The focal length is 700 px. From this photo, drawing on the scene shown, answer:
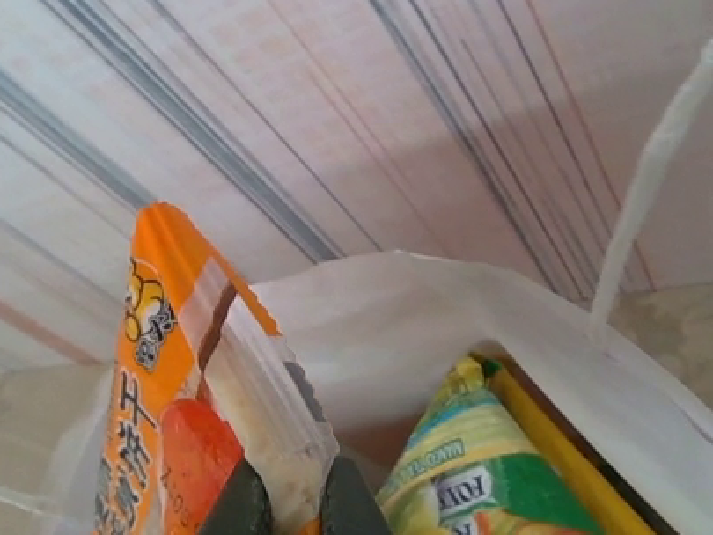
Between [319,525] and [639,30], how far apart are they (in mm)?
268

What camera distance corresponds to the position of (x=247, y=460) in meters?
0.09

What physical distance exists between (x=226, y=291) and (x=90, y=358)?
651 mm

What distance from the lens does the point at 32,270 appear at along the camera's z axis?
0.54 meters

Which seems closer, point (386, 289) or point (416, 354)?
point (386, 289)

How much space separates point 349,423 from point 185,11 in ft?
0.67

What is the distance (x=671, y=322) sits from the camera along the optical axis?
428 mm

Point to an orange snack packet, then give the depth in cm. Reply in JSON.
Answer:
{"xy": [147, 432], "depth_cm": 11.2}

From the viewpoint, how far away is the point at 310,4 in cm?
29.1

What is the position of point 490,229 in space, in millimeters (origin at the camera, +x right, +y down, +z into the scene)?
(77, -22, 415)

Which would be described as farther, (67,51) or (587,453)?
(67,51)

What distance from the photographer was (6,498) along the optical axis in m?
0.65

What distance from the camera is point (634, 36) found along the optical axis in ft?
0.95

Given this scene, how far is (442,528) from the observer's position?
249 mm

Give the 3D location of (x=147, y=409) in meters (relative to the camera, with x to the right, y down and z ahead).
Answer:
(-0.034, 0.023, 0.111)

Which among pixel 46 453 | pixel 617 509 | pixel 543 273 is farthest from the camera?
pixel 46 453

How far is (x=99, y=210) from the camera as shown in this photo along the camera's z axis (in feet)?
1.48

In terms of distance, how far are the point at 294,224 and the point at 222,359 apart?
0.34 m
